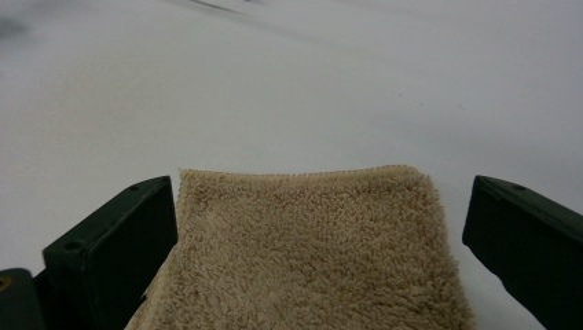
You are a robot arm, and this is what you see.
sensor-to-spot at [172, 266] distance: 4.8 inches
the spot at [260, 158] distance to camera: 7.0 inches
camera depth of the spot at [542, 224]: 2.5 inches
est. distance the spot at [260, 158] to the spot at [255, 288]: 3.3 inches
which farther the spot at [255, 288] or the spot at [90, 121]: The spot at [90, 121]
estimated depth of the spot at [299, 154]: 6.8 inches
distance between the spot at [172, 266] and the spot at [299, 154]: 3.5 inches
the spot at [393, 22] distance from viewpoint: 9.1 inches
